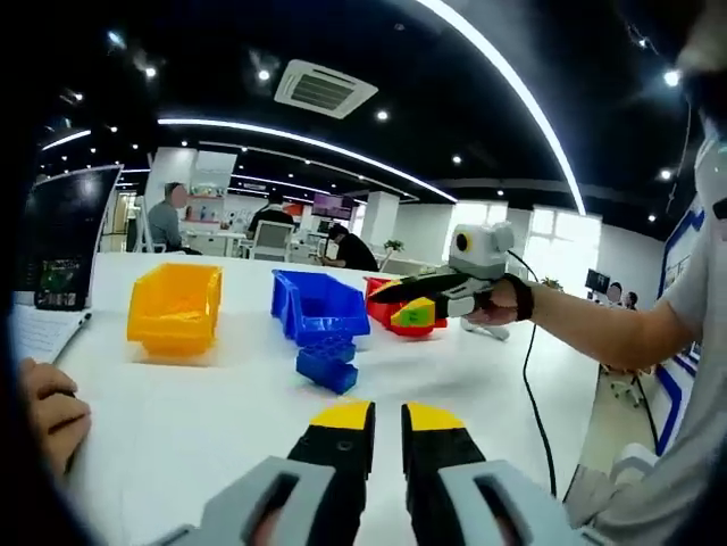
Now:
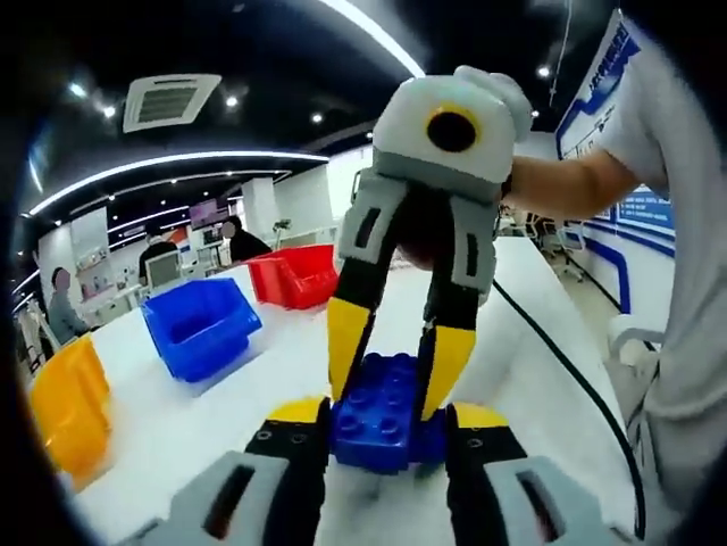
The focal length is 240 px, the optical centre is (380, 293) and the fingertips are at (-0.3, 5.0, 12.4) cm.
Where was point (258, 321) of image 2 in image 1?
[368, 331]
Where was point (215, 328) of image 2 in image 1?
[336, 320]
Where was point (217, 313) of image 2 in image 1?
[336, 307]
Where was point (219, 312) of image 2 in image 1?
[340, 309]
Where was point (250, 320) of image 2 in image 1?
[363, 327]
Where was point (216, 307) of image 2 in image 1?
[337, 303]
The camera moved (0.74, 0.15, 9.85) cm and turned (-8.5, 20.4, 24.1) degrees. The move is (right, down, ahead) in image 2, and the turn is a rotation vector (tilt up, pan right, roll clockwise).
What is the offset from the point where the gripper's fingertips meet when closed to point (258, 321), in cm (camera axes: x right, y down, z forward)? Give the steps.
Match in image 1: (368, 331)
Lens distortion: too large to triangulate
Depth by eye ≈ 22.9 cm
Right of the camera ≈ -12.9 cm
Down from the camera ≈ 2.9 cm
From the fingertips = (right, down, depth) - fingertips = (-12.9, 2.9, 22.9) - (-0.3, 5.0, 12.4) = (-12.6, -2.1, 10.5) cm
Between the fingers? no
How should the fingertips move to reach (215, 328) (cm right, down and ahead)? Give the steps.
Match in image 1: (336, 320)
Lens distortion: too large to triangulate
Depth by eye ≈ 19.0 cm
Right of the camera ≈ -15.9 cm
Down from the camera ≈ 3.3 cm
From the fingertips = (right, down, depth) - fingertips = (-15.9, 3.3, 19.0) - (-0.3, 5.0, 12.4) = (-15.6, -1.7, 6.6) cm
Between the fingers? no
